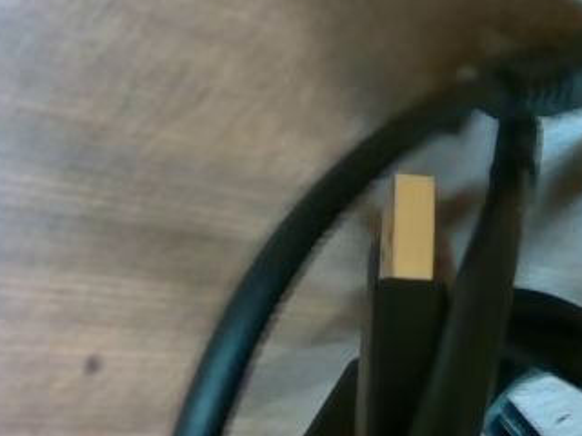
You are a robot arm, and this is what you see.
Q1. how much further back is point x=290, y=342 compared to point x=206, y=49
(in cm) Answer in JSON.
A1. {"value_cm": 3.9}

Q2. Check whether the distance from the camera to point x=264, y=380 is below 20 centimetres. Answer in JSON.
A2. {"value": true}

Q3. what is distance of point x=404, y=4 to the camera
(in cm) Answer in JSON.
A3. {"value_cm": 10.0}

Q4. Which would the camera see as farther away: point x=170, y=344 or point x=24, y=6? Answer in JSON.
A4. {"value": "point x=170, y=344"}

